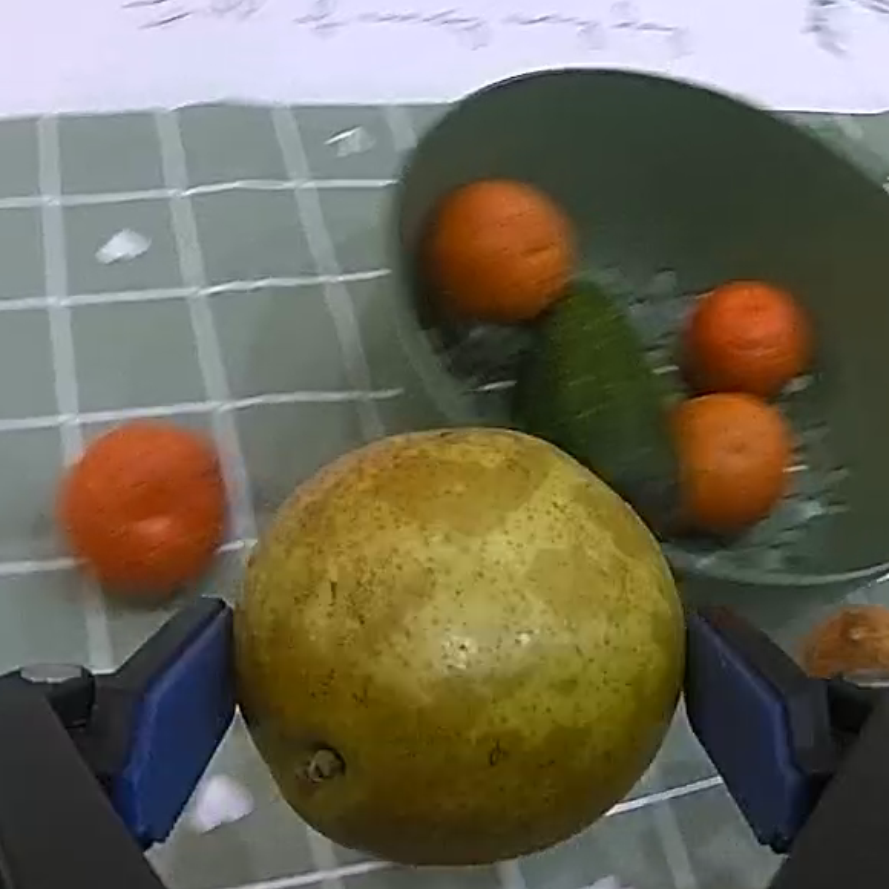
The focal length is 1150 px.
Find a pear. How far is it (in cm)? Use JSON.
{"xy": [460, 649], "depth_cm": 12.3}
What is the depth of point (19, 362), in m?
0.345
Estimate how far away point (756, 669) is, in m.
0.117
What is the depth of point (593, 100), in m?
0.383
